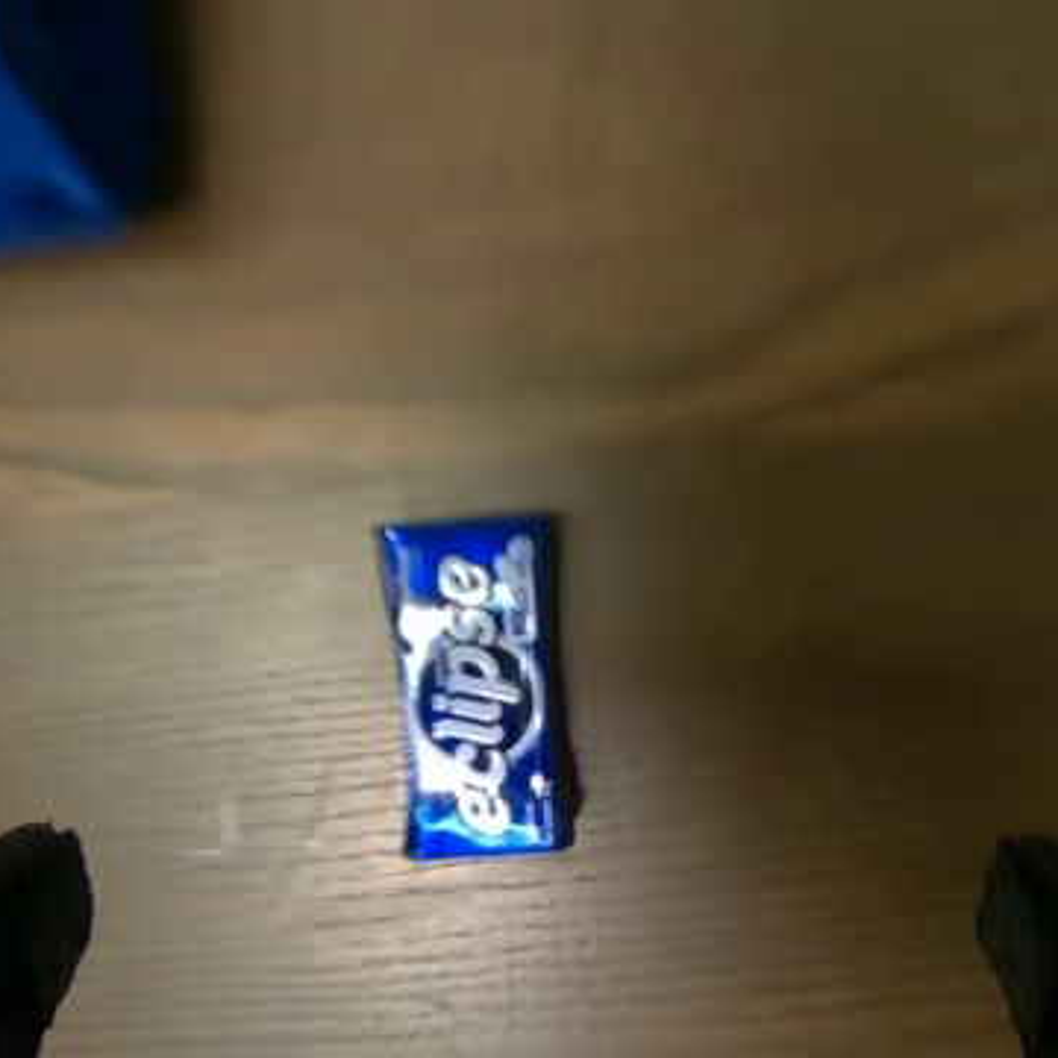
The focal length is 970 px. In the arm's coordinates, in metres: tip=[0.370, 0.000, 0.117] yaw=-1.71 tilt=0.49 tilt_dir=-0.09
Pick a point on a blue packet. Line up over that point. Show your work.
Blue packet: at (477, 692)
Where the gripper would land: (566, 659)
Offset right in the picture ≈ -0.020 m
Offset up in the picture ≈ -0.005 m
Picture right, in the arm's axes = (cos(yaw), sin(yaw)) = (cos(-1.71), sin(-1.71)) = (-0.139, -0.990)
Picture up, in the arm's axes = (-sin(yaw), cos(yaw)) = (0.990, -0.139)
Move = offset right · picture right + offset up · picture up = -0.020 · (-0.139, -0.990) + (-0.005) · (0.990, -0.139) = (-0.002, 0.020) m
Target = tip + move = (0.370, 0.000) + (-0.002, 0.020) = (0.368, 0.020) m
Length of the move = √((-0.002)² + 0.020²) = 0.02010 m
Lined up before moving (within 0.02 m)? 0.02010 ≥ 0.02, so no
